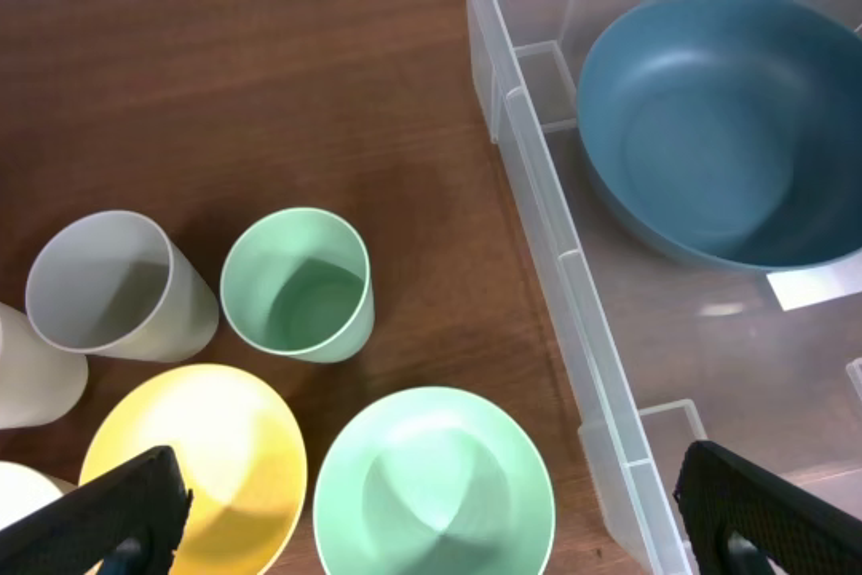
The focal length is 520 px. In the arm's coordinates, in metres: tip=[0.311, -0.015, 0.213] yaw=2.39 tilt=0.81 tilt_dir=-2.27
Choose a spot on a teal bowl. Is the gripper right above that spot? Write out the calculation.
Teal bowl: pixel (433, 489)
Going straight down, the gripper lands at: (453, 478)
Offset right in the picture ≈ -0.012 m
Offset up in the picture ≈ -0.006 m
Picture right, in the arm's axes = (cos(yaw), sin(yaw)) = (cos(2.39), sin(2.39)) = (-0.731, 0.683)
Picture up, in the arm's axes = (-sin(yaw), cos(yaw)) = (-0.683, -0.731)
Move = offset right * picture right + offset up * picture up = -0.012 * (-0.731, 0.683) + (-0.006) * (-0.683, -0.731) = (0.013, -0.004) m
New position = tip + move = (0.311, -0.015) + (0.013, -0.004) = (0.324, -0.019) m
Distance to move = sqrt(0.013^2 + (-0.004)^2) = 0.014 m
Lined up (within 0.02 m)? 0.014 < 0.02, so yes
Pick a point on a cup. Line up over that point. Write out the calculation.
Cup: pixel (296, 293)
Going straight down, the gripper lands at: (453, 478)
Offset right in the picture ≈ -0.102 m
Offset up in the picture ≈ 0.112 m
Picture right, in the arm's axes = (cos(yaw), sin(yaw)) = (cos(2.39), sin(2.39)) = (-0.731, 0.683)
Picture up, in the arm's axes = (-sin(yaw), cos(yaw)) = (-0.683, -0.731)
Move = offset right * picture right + offset up * picture up = -0.102 * (-0.731, 0.683) + 0.112 * (-0.683, -0.731) = (-0.002, -0.152) m
New position = tip + move = (0.311, -0.015) + (-0.002, -0.152) = (0.309, -0.167) m
Distance to move = sqrt((-0.002)^2 + (-0.152)^2) = 0.152 m
Lined up before the move (within 0.02 m)? 0.152 >= 0.02, so no
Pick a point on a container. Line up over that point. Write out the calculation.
Container: pixel (735, 342)
Going straight down, the gripper lands at: (453, 478)
Offset right in the picture ≈ 0.176 m
Offset up in the picture ≈ 0.081 m
Picture right, in the arm's axes = (cos(yaw), sin(yaw)) = (cos(2.39), sin(2.39)) = (-0.731, 0.683)
Picture up, in the arm's axes = (-sin(yaw), cos(yaw)) = (-0.683, -0.731)
Move = offset right * picture right + offset up * picture up = 0.176 * (-0.731, 0.683) + 0.081 * (-0.683, -0.731) = (-0.184, 0.061) m
New position = tip + move = (0.311, -0.015) + (-0.184, 0.061) = (0.127, 0.046) m
Distance to move = sqrt((-0.184)^2 + 0.061^2) = 0.194 m
Lined up before the move (within 0.02 m)? 0.194 >= 0.02, so no
